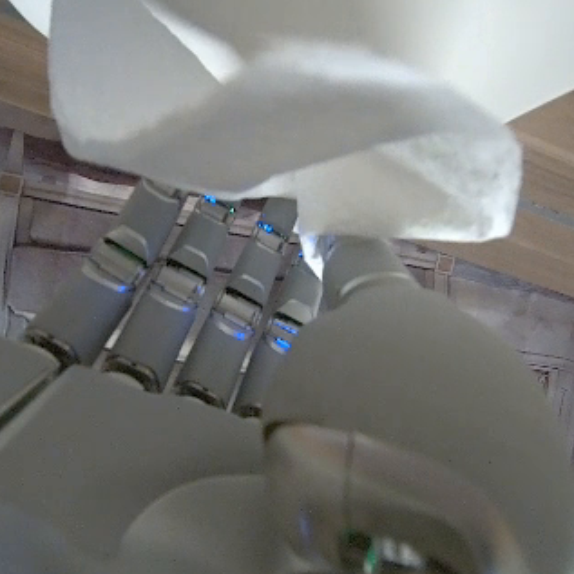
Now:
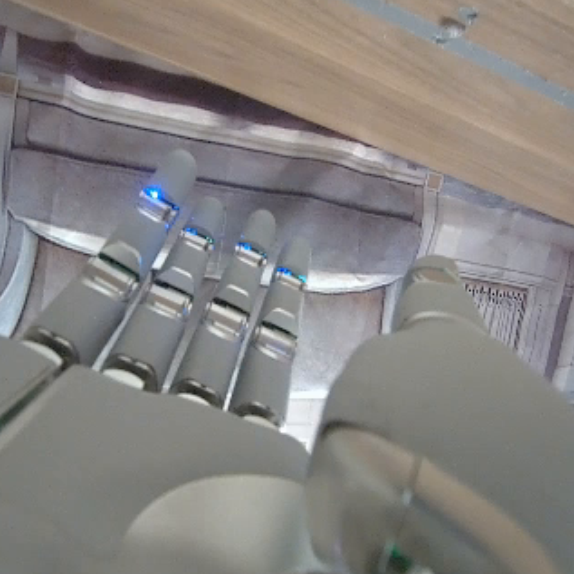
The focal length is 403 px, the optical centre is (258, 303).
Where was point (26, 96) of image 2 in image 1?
[30, 195]
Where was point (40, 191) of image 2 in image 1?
[41, 286]
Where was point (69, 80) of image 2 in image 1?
[73, 178]
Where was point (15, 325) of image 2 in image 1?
hidden
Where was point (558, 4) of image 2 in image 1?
[566, 166]
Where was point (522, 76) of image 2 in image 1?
[531, 207]
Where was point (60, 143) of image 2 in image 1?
[62, 238]
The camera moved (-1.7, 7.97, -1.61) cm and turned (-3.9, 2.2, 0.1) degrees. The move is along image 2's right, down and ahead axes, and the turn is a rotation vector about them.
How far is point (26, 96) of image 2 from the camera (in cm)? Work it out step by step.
In image 1: (30, 195)
Lens distortion: small, but non-square pixels can throw off triangulation
Depth by eye ≈ 50.7 cm
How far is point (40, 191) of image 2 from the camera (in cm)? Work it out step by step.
In image 1: (41, 286)
Lens distortion: small, but non-square pixels can throw off triangulation
Depth by eye ≈ 52.7 cm
